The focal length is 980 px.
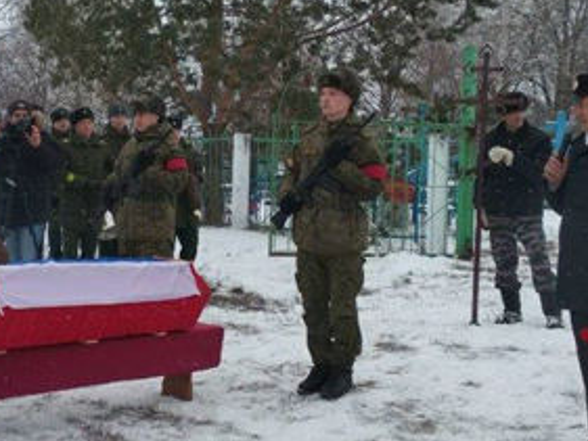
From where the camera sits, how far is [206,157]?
17.5m

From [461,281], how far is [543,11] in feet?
74.0

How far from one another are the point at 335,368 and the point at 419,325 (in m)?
2.58

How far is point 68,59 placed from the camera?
1634 cm

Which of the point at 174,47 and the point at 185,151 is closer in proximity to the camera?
the point at 185,151

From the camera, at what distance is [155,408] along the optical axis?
5388 millimetres

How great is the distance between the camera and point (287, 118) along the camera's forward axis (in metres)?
17.3

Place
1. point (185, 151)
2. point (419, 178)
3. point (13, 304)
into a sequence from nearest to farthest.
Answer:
point (13, 304)
point (185, 151)
point (419, 178)

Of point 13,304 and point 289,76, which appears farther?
point 289,76

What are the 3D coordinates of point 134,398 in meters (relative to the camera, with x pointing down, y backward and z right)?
(1.02, -5.58, -0.91)

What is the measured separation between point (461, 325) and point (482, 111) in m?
1.76

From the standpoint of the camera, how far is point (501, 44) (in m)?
30.9

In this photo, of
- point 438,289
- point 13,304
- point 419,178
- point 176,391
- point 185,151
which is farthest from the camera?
point 419,178

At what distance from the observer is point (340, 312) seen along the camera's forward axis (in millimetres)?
5713

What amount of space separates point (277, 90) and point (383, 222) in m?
3.38

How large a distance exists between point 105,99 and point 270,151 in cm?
569

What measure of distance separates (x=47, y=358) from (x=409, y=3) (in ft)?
41.2

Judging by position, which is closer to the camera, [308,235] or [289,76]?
[308,235]

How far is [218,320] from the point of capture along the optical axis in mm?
8126

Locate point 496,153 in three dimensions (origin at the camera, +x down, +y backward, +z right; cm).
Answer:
(-54, -808, 160)

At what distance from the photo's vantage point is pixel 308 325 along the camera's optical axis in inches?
231

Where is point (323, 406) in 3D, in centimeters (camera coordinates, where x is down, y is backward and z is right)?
(104, -560, 16)

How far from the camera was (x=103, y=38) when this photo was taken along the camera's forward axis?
15768mm
